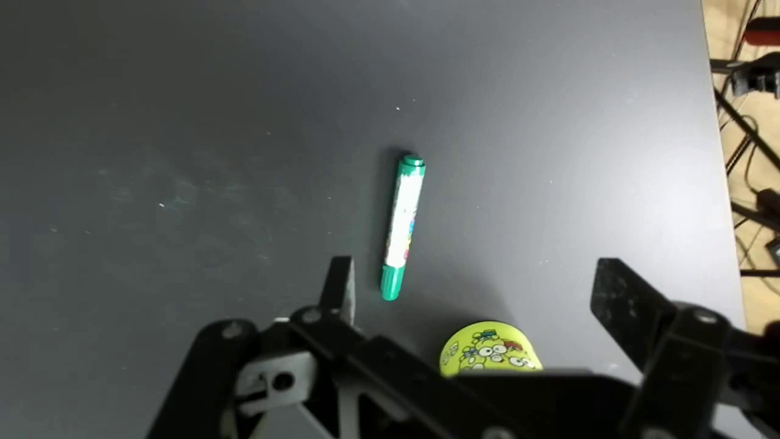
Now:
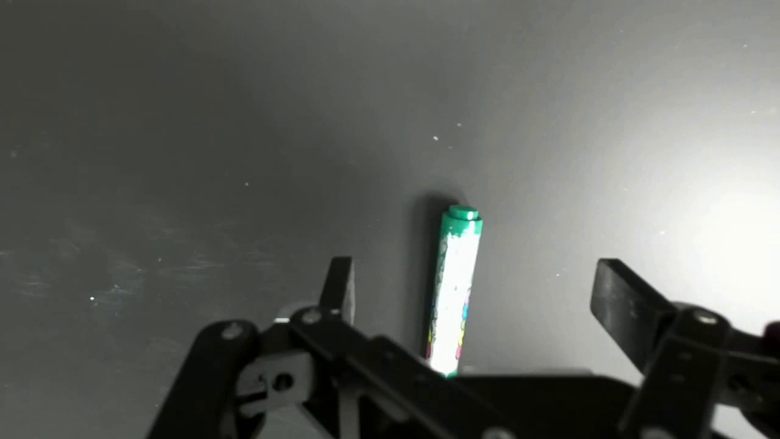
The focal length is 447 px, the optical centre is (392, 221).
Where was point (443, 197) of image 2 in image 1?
[401, 149]
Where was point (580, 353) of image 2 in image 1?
[491, 261]
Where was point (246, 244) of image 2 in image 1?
[266, 174]
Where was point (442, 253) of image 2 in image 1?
[397, 187]
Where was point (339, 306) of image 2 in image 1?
on the gripper
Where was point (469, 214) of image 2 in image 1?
[416, 162]
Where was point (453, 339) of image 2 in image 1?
[402, 245]
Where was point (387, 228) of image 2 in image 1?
[362, 169]
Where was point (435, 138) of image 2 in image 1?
[397, 108]
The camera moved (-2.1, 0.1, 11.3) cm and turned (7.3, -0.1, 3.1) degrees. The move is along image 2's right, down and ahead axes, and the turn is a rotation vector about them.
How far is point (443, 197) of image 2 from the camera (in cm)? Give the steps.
In image 1: (401, 149)
Lens distortion: small
Without the rotation = (401, 149) rotated by (-7.3, 0.1, -3.1) degrees = (399, 206)
Parallax in x = 399 − 443 = -44 px
Pixels from centre = 399 − 392 = 7 px
Depth = (focal length × move right − pixels from centre × move ahead) / parallax = (447 × (-2.1) − 7 × 11.3) / (-44) = (-938.7 − 79.1) / (-44) = -1017.8 / (-44) = 23.1 cm
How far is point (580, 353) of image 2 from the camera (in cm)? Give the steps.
In image 1: (491, 261)
Lens distortion: small
Without the rotation = (491, 261) rotated by (-7.3, 0.1, -3.1) degrees = (497, 314)
Parallax in x = 497 − 580 = -83 px
Pixels from centre = 497 − 392 = 105 px
Depth = (focal length × move right − pixels from centre × move ahead) / parallax = (447 × (-2.1) − 105 × 11.3) / (-83) = (-938.7 − 1186.5) / (-83) = -2125.2 / (-83) = 25.6 cm
